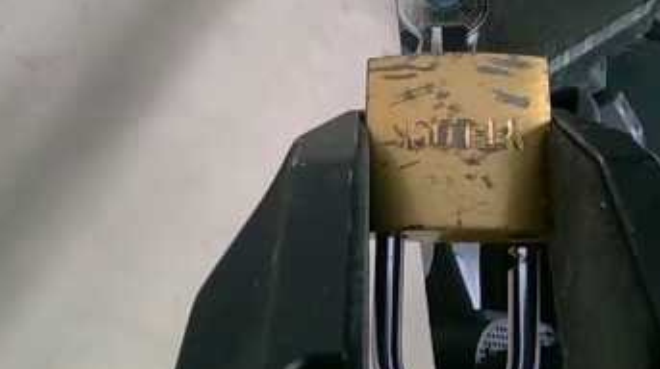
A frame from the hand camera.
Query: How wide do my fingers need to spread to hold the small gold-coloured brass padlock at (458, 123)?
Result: 0.9 in.
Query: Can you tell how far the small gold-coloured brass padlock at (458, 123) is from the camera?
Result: 3.8 in.
